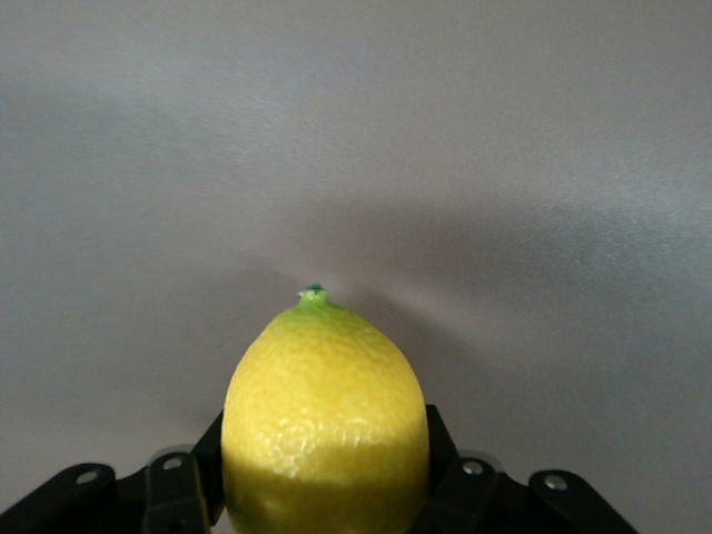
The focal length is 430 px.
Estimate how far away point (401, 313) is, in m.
0.18
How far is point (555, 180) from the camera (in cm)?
16.3
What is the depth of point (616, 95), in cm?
15.7
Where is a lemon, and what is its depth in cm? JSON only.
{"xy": [325, 423], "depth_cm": 11.0}
